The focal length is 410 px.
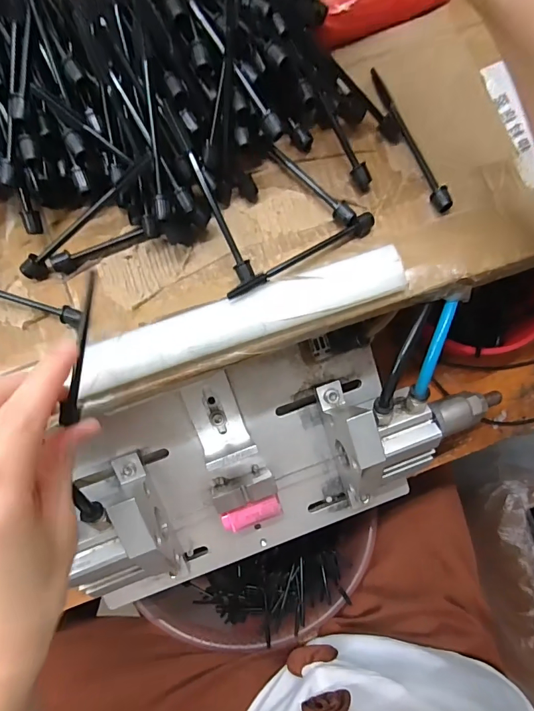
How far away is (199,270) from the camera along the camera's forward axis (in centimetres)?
26.8

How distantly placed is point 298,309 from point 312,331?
21mm

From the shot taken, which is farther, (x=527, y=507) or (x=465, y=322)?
(x=527, y=507)

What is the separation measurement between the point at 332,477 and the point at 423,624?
0.817ft

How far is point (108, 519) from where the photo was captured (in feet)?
0.823

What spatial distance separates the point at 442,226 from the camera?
27.5 cm

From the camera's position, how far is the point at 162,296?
10.34 inches

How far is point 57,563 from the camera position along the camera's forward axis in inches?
6.85

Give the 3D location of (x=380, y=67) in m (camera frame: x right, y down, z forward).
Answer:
(0.073, -0.178, 0.309)

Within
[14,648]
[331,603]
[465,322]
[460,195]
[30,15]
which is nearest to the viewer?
[14,648]

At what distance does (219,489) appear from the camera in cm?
32.1

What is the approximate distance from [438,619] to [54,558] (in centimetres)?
43.1

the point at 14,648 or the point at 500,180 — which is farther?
the point at 500,180

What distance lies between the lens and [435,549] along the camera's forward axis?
46.4 cm

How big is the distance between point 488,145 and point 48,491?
1.060 ft

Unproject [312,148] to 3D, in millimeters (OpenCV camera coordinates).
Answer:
(29, -123, 290)

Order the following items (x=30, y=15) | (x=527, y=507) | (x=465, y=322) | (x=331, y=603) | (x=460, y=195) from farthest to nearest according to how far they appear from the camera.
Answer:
1. (x=527, y=507)
2. (x=331, y=603)
3. (x=465, y=322)
4. (x=460, y=195)
5. (x=30, y=15)

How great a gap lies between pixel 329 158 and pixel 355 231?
0.176ft

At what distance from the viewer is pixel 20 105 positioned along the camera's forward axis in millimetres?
238

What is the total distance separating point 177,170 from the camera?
0.257m

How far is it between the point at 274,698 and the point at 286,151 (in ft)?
1.556

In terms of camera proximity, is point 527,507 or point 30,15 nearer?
point 30,15

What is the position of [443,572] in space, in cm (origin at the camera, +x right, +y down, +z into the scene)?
(21.1, 25.9, 44.4)
